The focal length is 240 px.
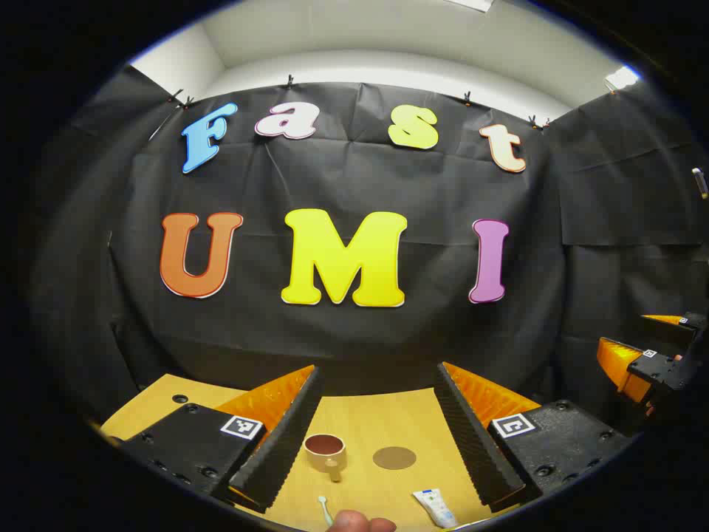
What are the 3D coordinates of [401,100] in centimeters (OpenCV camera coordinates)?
(14.3, -67.9, 64.4)

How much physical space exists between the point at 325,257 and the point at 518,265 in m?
0.561

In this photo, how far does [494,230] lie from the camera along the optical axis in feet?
1.948

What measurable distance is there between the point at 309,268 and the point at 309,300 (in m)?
0.093

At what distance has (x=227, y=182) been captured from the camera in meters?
0.599

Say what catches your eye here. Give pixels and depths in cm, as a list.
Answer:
- desktop (370, 413): 50.6 cm

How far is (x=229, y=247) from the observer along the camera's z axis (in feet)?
1.920

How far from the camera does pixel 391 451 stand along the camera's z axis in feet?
1.120

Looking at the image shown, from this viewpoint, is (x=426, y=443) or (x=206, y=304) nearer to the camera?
(x=426, y=443)

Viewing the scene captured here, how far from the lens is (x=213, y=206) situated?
0.592 metres

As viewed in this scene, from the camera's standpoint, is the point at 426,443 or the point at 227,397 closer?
the point at 426,443

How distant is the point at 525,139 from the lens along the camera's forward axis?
0.584 meters

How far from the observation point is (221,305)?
0.566 m

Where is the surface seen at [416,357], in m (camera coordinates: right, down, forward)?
(0.168, 0.288, 0.594)

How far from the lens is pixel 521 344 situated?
1.847 feet

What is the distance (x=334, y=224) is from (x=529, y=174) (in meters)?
0.673

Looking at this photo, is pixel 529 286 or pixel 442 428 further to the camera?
pixel 529 286

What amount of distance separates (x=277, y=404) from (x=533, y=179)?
89.7 centimetres
